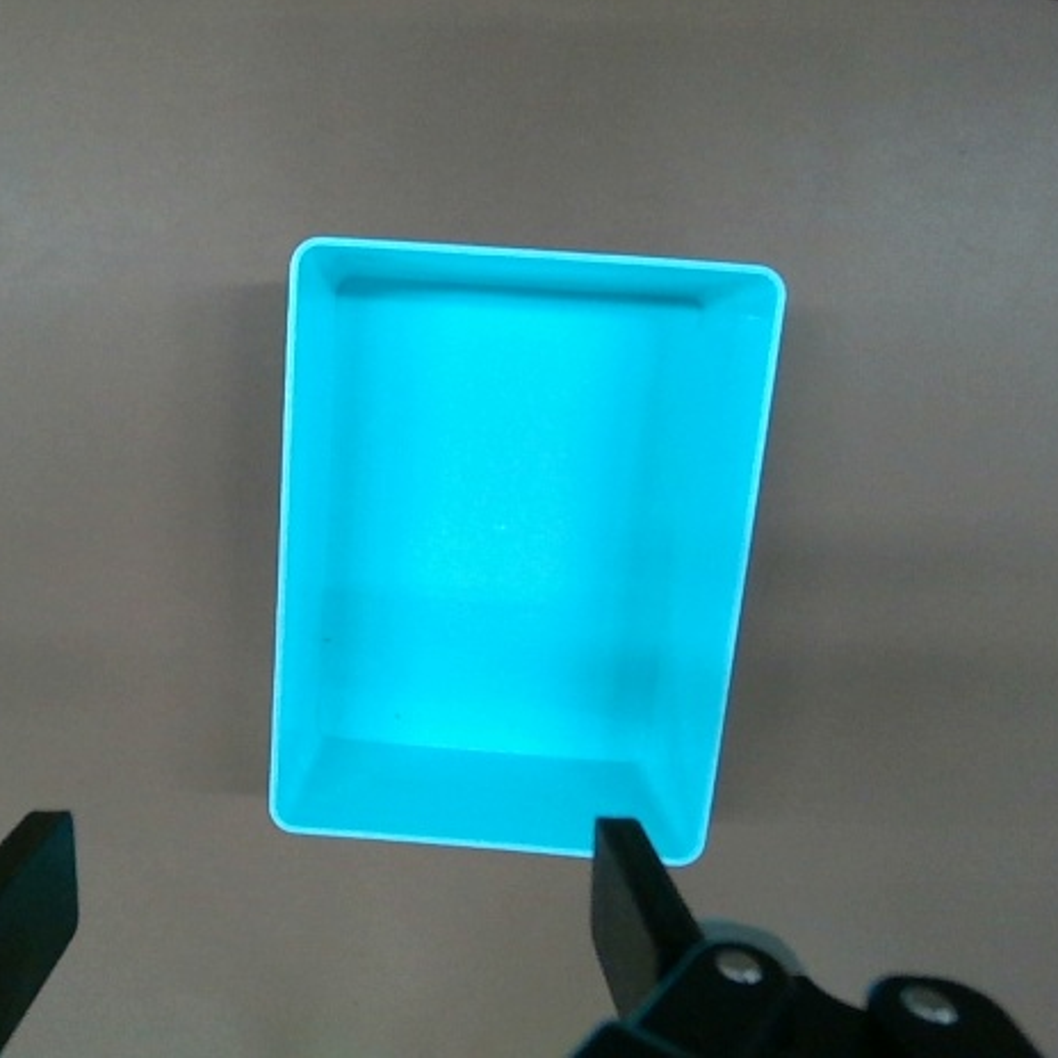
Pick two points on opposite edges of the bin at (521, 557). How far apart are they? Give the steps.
Real size ≈ 24.1 cm
Edge pixels: (282, 529), (745, 568)
Size in the image = sqrt((745 - 282)^2 + (568 - 529)^2) = 465 px
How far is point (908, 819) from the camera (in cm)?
57.5
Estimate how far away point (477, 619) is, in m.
0.56
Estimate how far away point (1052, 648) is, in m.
0.55
